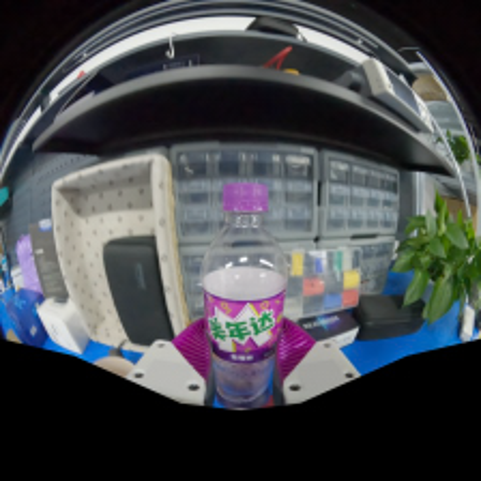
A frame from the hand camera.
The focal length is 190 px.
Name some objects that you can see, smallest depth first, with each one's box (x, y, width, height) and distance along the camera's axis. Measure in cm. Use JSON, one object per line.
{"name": "black case", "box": [103, 236, 71, 110], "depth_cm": 24.1}
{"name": "clear plastic drawer cabinet", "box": [170, 142, 148, 103], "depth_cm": 30.9}
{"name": "colorful block", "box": [303, 277, 21, 19], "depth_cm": 33.0}
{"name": "colorful block", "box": [290, 251, 15, 26], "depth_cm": 33.0}
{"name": "colorful block", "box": [324, 294, 17, 17], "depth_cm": 33.3}
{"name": "colorful block", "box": [341, 290, 18, 17], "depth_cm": 33.8}
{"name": "colorful block", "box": [344, 271, 17, 19], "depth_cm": 34.0}
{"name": "clear plastic drawer cabinet", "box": [318, 150, 81, 88], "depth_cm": 35.2}
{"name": "clear plastic drawer cabinet", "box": [318, 236, 77, 58], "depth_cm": 40.0}

